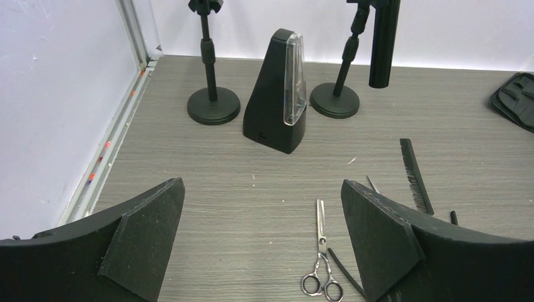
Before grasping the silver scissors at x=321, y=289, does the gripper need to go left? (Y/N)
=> N.
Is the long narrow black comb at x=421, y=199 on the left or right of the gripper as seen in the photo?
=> right
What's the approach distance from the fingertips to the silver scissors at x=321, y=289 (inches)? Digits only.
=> 0.3
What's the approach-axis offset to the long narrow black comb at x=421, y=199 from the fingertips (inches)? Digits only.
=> 5.8
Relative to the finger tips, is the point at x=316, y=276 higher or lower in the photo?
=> Lower.
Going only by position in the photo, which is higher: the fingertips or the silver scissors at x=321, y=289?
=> The fingertips.
